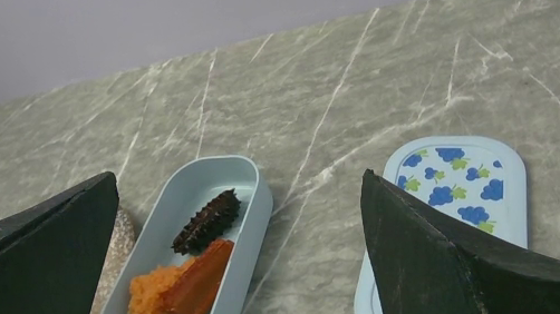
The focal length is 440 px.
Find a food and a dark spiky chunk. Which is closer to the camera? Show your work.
Food: pixel (174, 293), depth ≈ 33.0 cm
Dark spiky chunk: pixel (216, 216), depth ≈ 38.3 cm
Depths: 33.0 < 38.3
Closer: food
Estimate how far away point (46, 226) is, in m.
0.10
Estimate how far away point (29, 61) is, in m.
0.80
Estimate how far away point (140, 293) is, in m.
0.34
